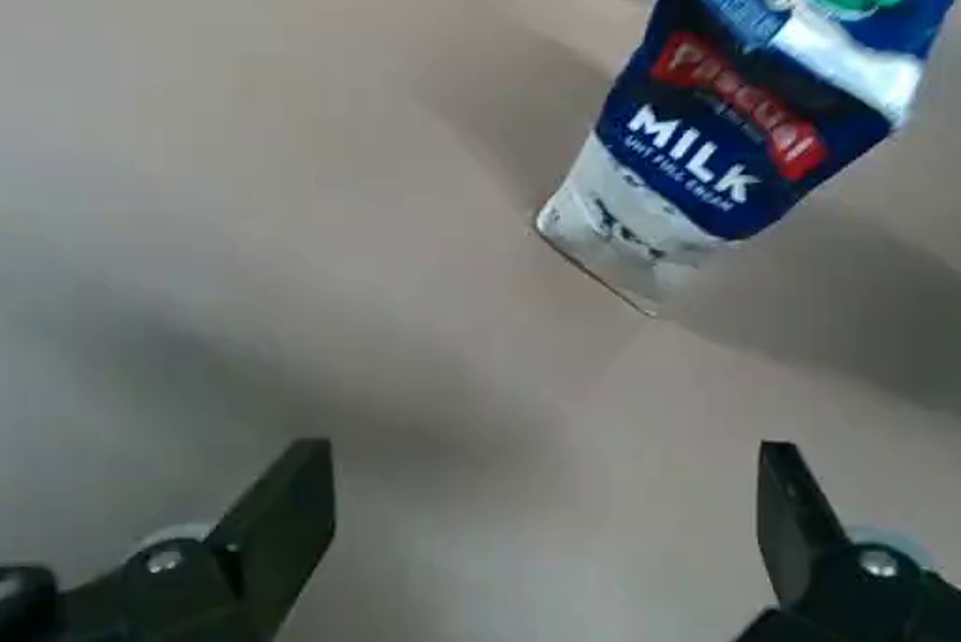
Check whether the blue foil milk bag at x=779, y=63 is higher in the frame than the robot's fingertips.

Yes.

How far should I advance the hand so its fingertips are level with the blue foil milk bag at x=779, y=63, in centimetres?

Looks like 3.7 cm.

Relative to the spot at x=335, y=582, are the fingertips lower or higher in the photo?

The fingertips are higher in the photo.

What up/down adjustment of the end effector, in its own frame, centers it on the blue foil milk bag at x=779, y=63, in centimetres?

Move the gripper 8.5 cm up.

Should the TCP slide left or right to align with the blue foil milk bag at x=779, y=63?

Pretty sure it's right.

